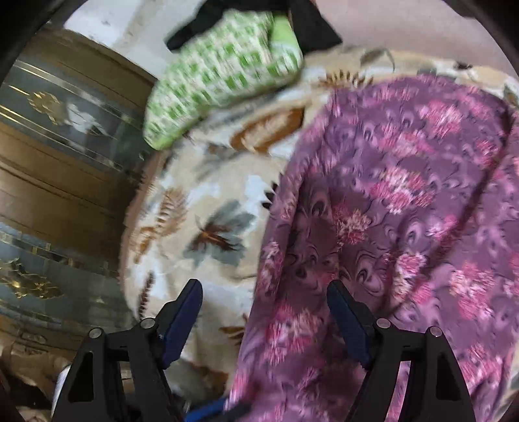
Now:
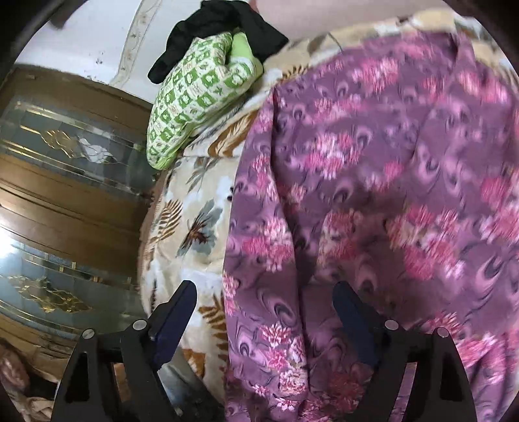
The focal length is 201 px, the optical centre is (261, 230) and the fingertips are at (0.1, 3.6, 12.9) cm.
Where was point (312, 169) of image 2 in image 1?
[378, 199]
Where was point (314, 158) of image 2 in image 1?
[382, 188]
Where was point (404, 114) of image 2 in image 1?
[464, 171]
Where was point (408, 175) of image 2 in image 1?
[468, 234]
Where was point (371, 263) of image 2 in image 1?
[439, 307]
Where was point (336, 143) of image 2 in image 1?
[406, 181]
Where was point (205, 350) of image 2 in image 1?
[228, 370]
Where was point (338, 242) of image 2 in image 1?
[410, 284]
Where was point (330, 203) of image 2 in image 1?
[400, 241]
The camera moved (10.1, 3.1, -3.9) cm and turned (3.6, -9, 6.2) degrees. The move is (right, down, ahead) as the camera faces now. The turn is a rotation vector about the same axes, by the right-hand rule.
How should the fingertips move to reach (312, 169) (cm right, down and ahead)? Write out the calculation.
Same point in image 1: (378, 199)
Lens distortion: too large to triangulate
Estimated depth: about 20.7 cm
Right of the camera: about 5.6 cm
Down from the camera: about -6.7 cm
Offset = (right, down, depth) - fingertips = (5.6, -6.7, 20.7) - (0.1, 3.6, 12.9) = (5.5, -10.3, 7.8) cm
Between the fingers? no
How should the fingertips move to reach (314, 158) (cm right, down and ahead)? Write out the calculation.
Same point in image 1: (382, 188)
Lens distortion: too large to triangulate
Estimated depth: about 20.7 cm
Right of the camera: about 6.0 cm
Down from the camera: about -8.0 cm
Offset = (right, down, depth) - fingertips = (6.0, -8.0, 20.7) - (0.1, 3.6, 12.9) = (5.9, -11.6, 7.8) cm
Between the fingers? no
